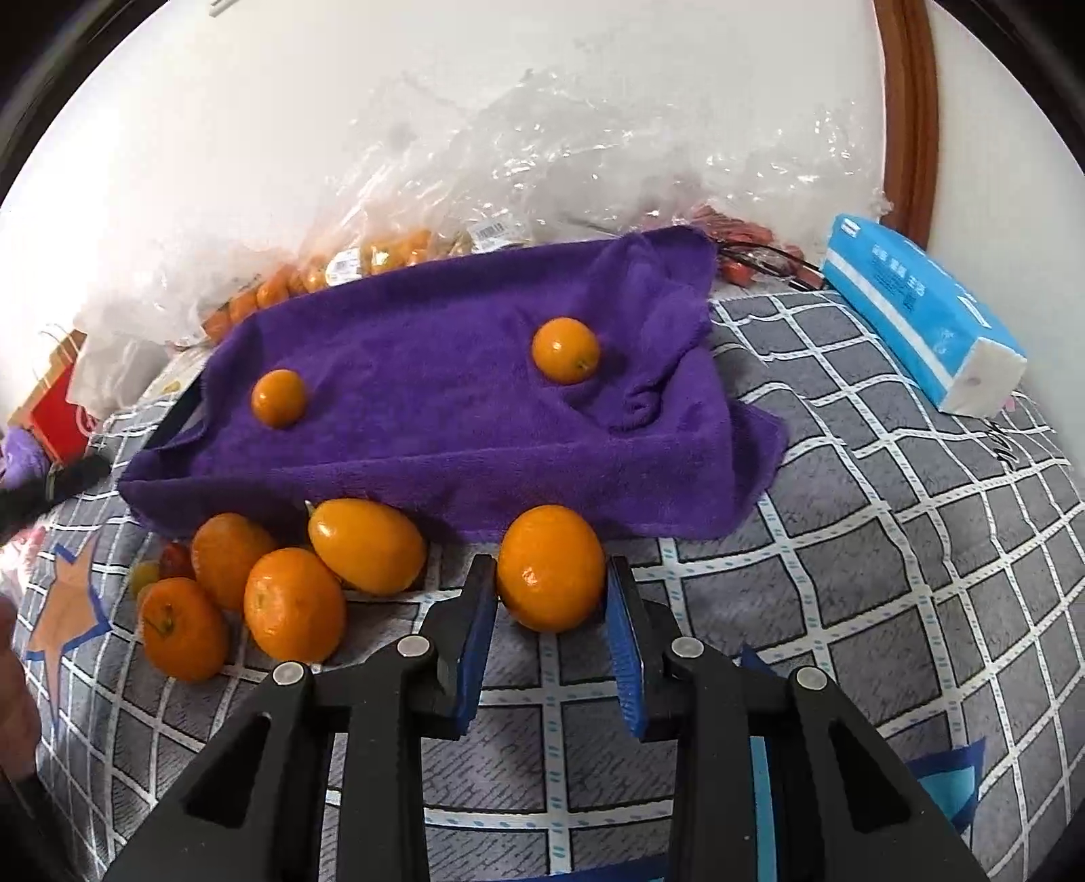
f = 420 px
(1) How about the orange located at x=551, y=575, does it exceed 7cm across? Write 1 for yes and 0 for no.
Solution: 0
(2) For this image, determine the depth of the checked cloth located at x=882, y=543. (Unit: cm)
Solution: 11.0cm
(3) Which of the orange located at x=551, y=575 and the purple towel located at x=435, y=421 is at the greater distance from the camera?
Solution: The purple towel
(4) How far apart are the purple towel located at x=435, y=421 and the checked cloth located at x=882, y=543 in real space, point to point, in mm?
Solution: 196mm
